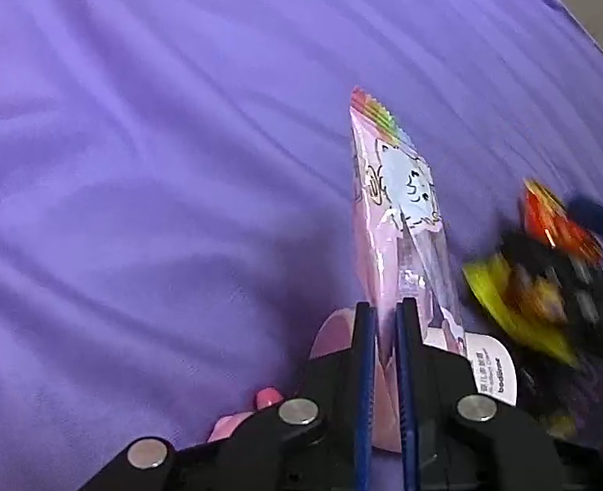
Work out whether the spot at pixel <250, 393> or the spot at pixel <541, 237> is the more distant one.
the spot at pixel <541, 237>
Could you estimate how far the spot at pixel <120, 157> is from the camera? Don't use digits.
nineteen centimetres
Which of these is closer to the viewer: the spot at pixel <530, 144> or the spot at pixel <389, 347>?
the spot at pixel <389, 347>
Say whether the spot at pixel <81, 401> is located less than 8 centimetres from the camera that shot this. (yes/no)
no
